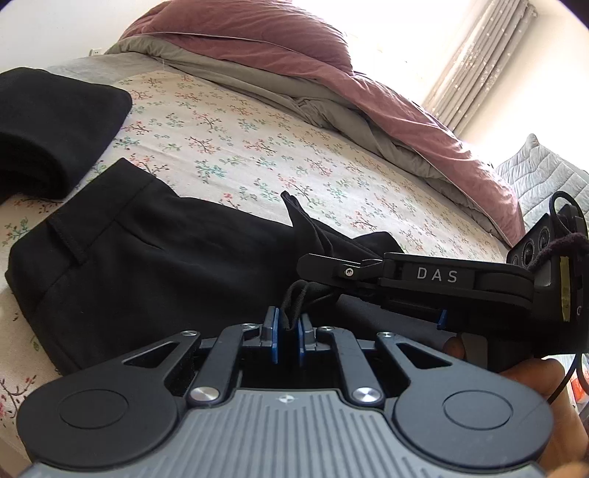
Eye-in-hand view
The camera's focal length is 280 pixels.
which one closer to camera, the spot at pixel column 212, row 85 or the spot at pixel column 480, row 65? The spot at pixel column 212, row 85.
How far is the spot at pixel column 163, row 313 located from the spot at pixel column 101, row 232? 8.4 cm.
What distance is the floral bed sheet at column 257, row 146 from the camera at? Write 'N/A' for anything that's not in the picture. 44.8 cm.
